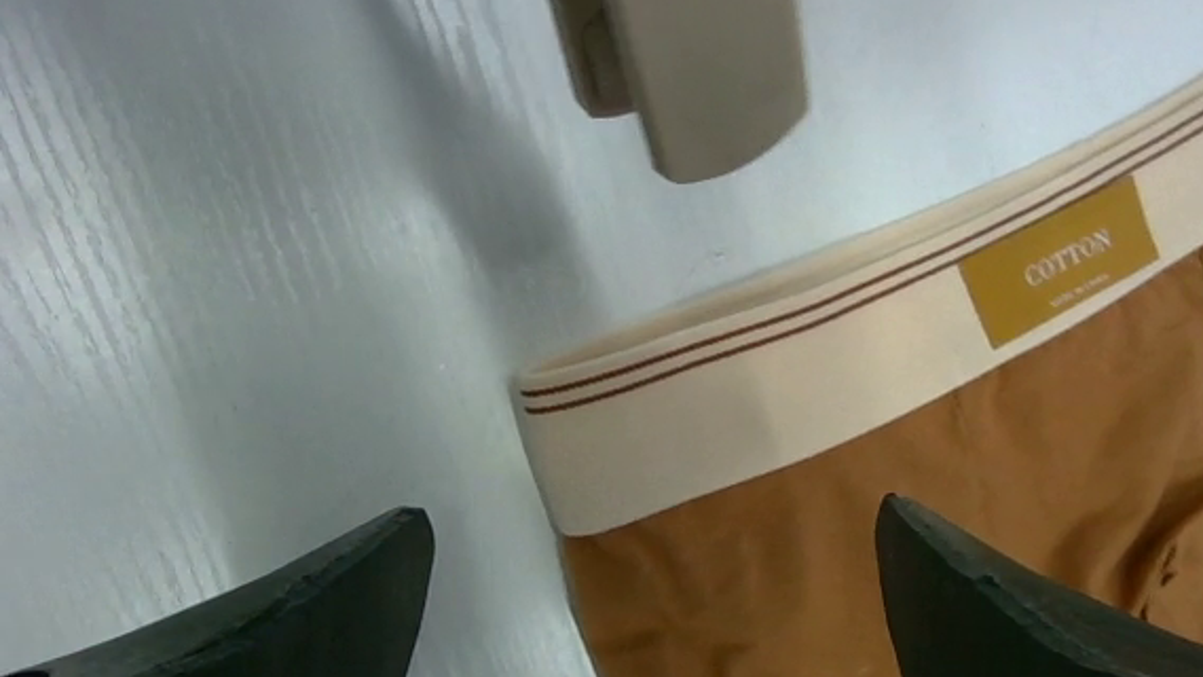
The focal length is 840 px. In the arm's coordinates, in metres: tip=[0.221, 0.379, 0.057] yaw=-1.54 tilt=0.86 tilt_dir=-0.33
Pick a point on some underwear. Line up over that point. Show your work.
Underwear: at (1092, 358)
Where the gripper would land: (604, 494)
Offset right in the picture: about 0.135 m
Offset up in the picture: about 0.026 m
Picture right, in the arm's axes = (cos(yaw), sin(yaw)) = (cos(-1.54), sin(-1.54)) = (0.031, -1.000)
Picture up, in the arm's axes = (-sin(yaw), cos(yaw)) = (1.000, 0.031)
Move = offset right * picture right + offset up * picture up = 0.135 * (0.031, -1.000) + 0.026 * (1.000, 0.031) = (0.030, -0.134) m
New position = tip + move = (0.221, 0.379) + (0.030, -0.134) = (0.251, 0.245) m
Length of the move = sqrt(0.030^2 + (-0.134)^2) = 0.137 m
Already lined up (within 0.02 m)? 0.137 >= 0.02, so no
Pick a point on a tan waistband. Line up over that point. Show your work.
Tan waistband: at (791, 362)
Where the gripper would land: (604, 494)
Offset right in the picture: about 0.044 m
Offset up in the picture: about 0.027 m
Picture right, in the arm's axes = (cos(yaw), sin(yaw)) = (cos(-1.54), sin(-1.54)) = (0.031, -1.000)
Picture up, in the arm's axes = (-sin(yaw), cos(yaw)) = (1.000, 0.031)
Move = offset right * picture right + offset up * picture up = 0.044 * (0.031, -1.000) + 0.027 * (1.000, 0.031) = (0.028, -0.043) m
New position = tip + move = (0.221, 0.379) + (0.028, -0.043) = (0.249, 0.336) m
Length of the move = sqrt(0.028^2 + (-0.043)^2) = 0.051 m
Already lined up (within 0.02 m)? 0.051 >= 0.02, so no
